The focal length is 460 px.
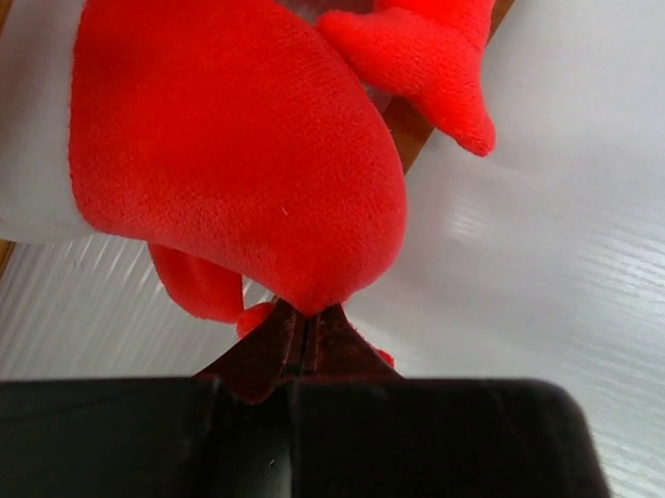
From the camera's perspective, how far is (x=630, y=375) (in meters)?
0.182

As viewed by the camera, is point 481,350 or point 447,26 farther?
point 481,350

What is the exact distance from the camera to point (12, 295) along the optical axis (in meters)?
0.282

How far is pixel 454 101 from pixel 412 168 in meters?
0.073

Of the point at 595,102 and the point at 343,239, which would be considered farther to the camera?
the point at 595,102

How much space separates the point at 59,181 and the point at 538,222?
0.170 meters

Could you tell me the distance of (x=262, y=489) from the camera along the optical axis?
0.062 meters

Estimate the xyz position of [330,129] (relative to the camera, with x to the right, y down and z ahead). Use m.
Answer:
(0.000, -0.029, 0.111)

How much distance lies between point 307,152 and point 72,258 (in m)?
0.212

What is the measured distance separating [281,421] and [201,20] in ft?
0.314

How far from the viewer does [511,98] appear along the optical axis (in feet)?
0.620

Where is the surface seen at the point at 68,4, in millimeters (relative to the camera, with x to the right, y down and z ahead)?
(-59, -55, 102)

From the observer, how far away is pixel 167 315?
0.805 feet

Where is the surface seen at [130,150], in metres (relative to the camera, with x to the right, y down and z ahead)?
(-0.049, -0.024, 0.111)

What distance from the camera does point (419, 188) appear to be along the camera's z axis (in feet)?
0.667

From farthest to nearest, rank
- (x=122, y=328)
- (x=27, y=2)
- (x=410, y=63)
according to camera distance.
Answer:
(x=122, y=328) > (x=410, y=63) > (x=27, y=2)

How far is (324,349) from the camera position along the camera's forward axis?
0.091 m

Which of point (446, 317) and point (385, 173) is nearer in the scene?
point (385, 173)

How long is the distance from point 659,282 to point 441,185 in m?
0.091

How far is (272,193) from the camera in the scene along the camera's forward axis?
0.368ft

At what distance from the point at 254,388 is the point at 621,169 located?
173mm

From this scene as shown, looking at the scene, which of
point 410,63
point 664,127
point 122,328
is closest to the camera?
point 410,63

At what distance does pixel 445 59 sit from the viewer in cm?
12.6
